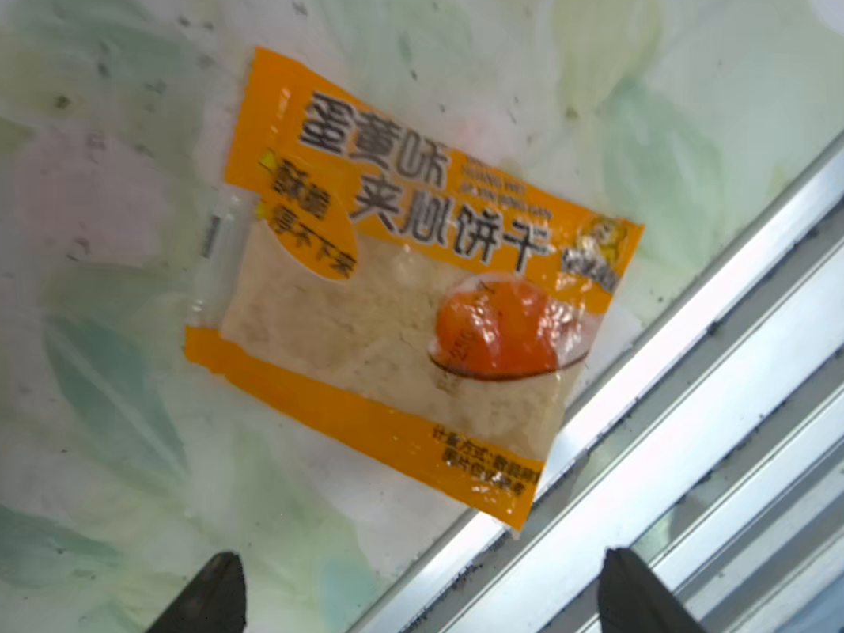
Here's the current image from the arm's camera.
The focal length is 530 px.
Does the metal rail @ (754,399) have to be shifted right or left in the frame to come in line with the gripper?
Left
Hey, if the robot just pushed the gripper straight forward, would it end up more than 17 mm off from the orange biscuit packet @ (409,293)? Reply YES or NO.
YES
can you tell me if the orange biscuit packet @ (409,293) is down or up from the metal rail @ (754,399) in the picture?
Up
